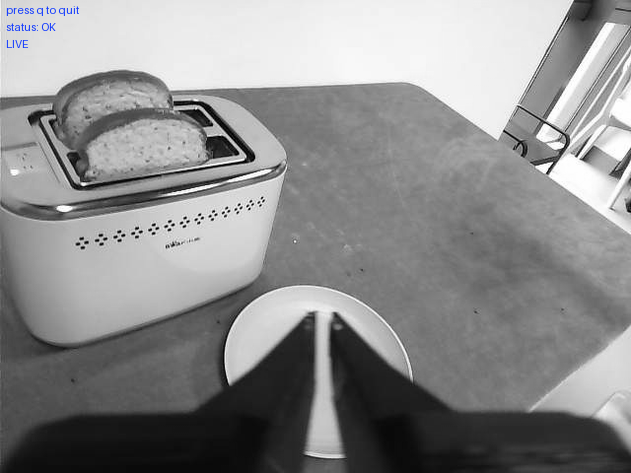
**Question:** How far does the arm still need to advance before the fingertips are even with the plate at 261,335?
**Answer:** 31.1 cm

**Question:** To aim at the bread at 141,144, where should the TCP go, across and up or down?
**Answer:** 14.4 cm to the left, then 1.6 cm up

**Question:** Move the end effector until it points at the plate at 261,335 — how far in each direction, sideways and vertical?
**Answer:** 6.8 cm to the left, then 20.4 cm down

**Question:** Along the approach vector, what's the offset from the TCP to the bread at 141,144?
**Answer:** 24.6 cm

